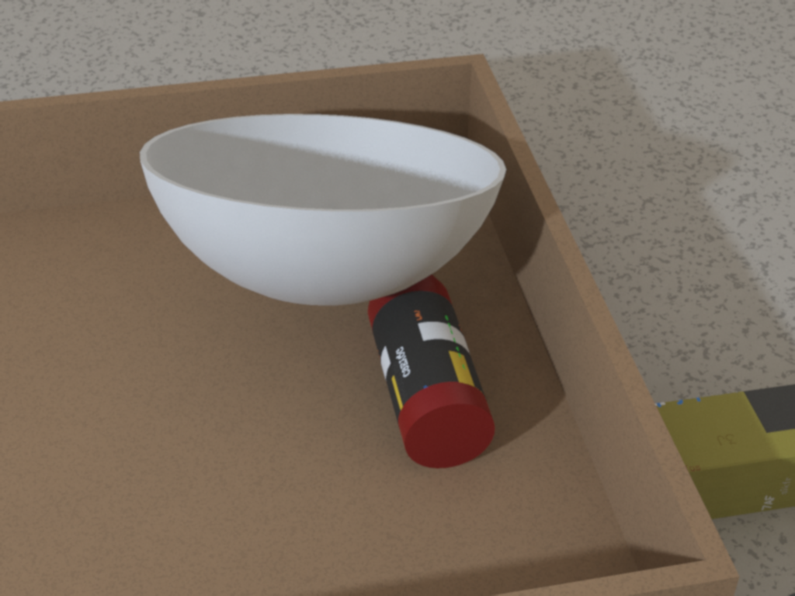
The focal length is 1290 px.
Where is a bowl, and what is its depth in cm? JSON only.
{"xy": [321, 178], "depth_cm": 73.0}
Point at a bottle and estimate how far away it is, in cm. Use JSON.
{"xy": [431, 375], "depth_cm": 62.2}
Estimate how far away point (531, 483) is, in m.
0.63
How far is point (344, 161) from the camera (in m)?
0.73
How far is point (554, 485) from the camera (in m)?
0.63
